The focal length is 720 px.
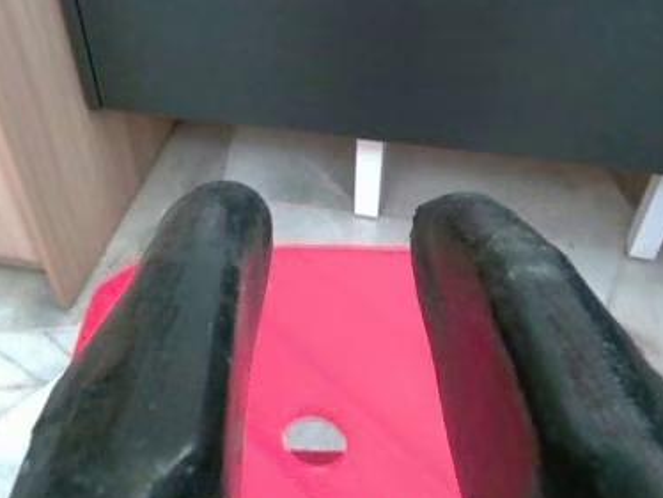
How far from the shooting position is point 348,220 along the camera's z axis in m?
1.100

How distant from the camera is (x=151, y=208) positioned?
1.112m

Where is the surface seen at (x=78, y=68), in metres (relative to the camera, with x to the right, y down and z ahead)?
(-0.320, -0.228, 0.872)

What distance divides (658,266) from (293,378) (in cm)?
82.7

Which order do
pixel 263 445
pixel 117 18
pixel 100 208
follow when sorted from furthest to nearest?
pixel 100 208
pixel 117 18
pixel 263 445

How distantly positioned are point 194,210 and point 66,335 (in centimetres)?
92.3

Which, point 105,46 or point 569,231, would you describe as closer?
point 105,46

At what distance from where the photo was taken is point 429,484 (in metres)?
0.336

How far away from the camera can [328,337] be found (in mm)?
399

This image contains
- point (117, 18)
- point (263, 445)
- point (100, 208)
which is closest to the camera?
point (263, 445)

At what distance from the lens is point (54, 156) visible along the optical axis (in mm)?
855

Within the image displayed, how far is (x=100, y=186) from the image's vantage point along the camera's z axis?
0.987 meters

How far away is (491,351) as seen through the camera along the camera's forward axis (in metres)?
0.071

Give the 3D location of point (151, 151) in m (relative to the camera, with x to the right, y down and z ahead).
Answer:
(-0.295, -0.160, 1.144)

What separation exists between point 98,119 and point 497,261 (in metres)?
0.952

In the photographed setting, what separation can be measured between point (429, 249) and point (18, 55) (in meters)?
0.777

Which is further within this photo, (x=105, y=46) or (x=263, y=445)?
(x=105, y=46)

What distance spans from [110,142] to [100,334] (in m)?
0.992

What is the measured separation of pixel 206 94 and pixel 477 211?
0.829 metres

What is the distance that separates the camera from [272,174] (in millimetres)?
1175

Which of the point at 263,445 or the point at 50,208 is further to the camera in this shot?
the point at 50,208

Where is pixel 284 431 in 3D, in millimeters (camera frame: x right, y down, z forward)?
(-24, 89, 356)

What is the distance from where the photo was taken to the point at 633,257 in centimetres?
105.4
